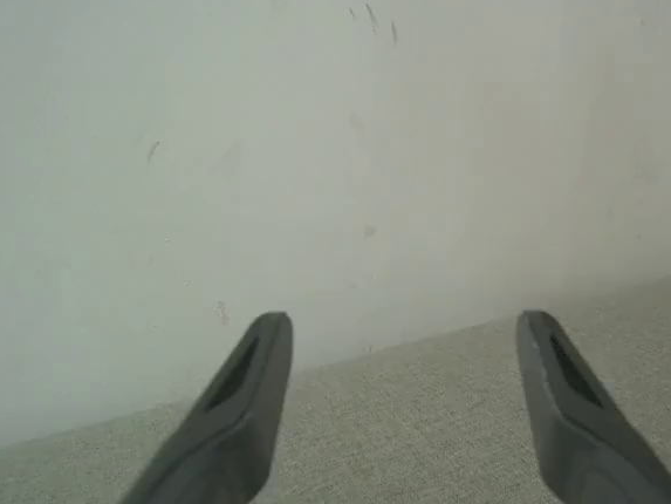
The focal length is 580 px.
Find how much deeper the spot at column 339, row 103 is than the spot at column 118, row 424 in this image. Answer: approximately 97 mm
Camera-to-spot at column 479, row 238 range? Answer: approximately 519 mm
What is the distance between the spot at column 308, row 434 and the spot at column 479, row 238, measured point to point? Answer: approximately 285 mm
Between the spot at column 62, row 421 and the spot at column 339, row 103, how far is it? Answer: approximately 305 mm
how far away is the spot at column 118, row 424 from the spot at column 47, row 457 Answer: approximately 37 mm
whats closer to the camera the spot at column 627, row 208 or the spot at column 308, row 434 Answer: the spot at column 308, row 434
